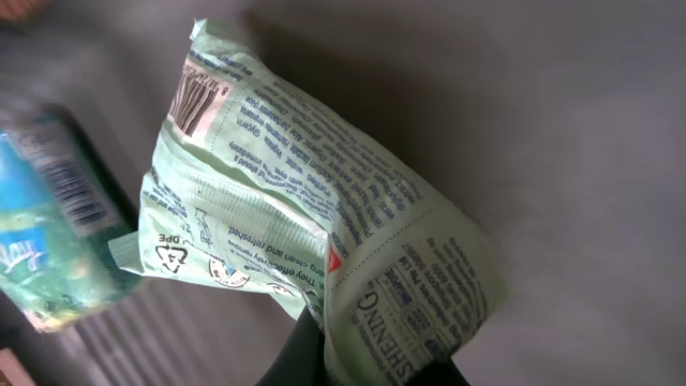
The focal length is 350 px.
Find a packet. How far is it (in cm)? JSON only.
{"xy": [62, 280], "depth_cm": 12.6}
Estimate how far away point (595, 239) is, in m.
0.10
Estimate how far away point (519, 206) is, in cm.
10.2
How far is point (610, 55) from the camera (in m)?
0.09
